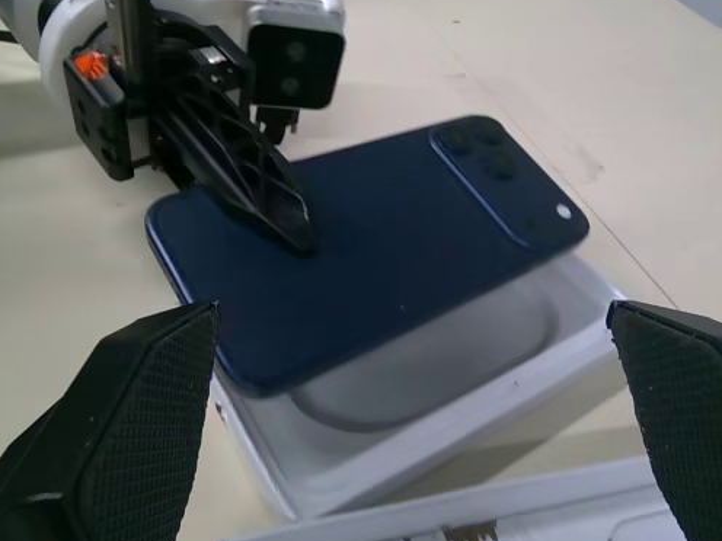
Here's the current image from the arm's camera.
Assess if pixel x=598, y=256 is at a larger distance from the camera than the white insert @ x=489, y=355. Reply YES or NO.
YES.
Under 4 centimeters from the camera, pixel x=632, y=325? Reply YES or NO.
NO.
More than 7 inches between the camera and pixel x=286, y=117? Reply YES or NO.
YES.
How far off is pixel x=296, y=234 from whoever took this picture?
18.4 centimeters.
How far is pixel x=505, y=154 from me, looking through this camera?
24.8 centimeters.
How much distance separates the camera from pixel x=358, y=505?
19.2 centimeters.
